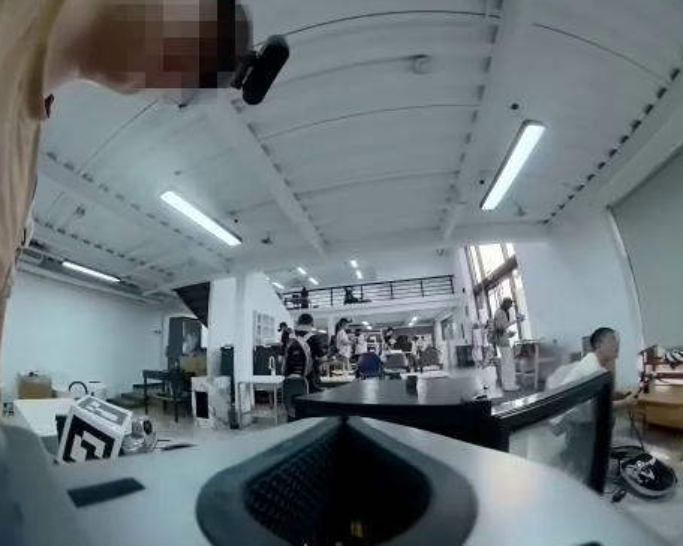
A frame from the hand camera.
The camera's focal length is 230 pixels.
Point (372, 371) — depth? (Unit: m) Answer: 3.69
From the camera, how far is point (481, 241)? (Unit: m) Answer: 3.19
How far off is point (477, 256) from whoever took this picture? (Unit: m) Answer: 4.50
Say the depth of point (408, 211). (Unit: m) Answer: 2.96
Based on this photo, what's the distance between point (481, 241) and point (396, 316)? (Unit: m) Answer: 2.19
How much distance separates the camera from point (396, 316)? (Unit: m) Answer: 4.50
Which is closest to the camera between point (268, 169) and point (235, 250)? Answer: point (268, 169)
